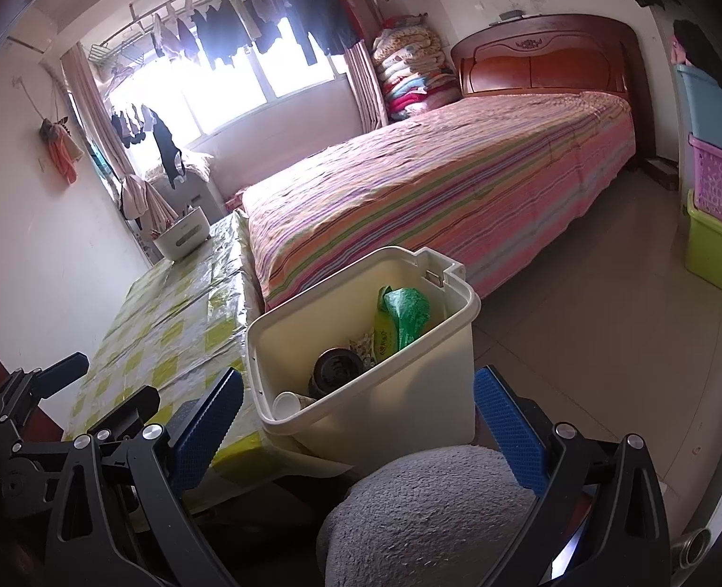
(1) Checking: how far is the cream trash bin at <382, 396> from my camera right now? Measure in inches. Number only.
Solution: 7.5
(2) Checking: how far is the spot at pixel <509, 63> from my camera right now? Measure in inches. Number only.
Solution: 56.1
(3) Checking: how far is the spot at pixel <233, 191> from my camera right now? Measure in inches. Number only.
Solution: 99.9
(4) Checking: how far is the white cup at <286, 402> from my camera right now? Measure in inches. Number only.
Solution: 7.9
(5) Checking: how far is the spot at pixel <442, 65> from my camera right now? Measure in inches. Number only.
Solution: 80.8
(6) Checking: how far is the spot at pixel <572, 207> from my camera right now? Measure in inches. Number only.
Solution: 29.2
